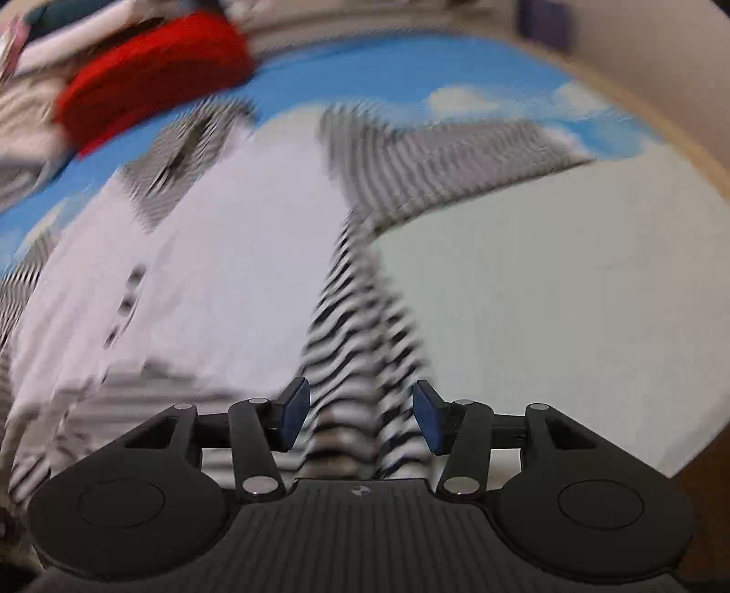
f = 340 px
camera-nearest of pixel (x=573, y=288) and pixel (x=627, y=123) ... Pixel (x=573, y=288).
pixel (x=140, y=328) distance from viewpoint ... 27 cm.
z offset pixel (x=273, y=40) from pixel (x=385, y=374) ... 77 cm.
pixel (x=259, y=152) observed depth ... 45 cm.
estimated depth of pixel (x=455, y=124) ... 43 cm.
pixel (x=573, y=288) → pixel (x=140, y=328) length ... 39 cm.
